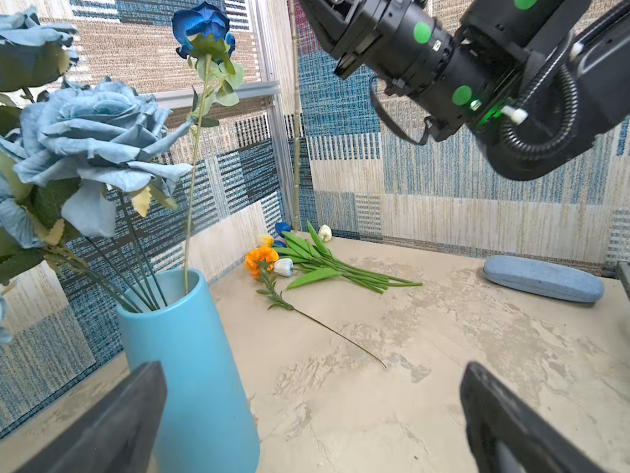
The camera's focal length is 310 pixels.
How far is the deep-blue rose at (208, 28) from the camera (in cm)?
35.5
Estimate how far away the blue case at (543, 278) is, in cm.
50.7
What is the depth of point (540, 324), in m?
0.451
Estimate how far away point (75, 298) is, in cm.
51.1
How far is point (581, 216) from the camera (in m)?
0.562
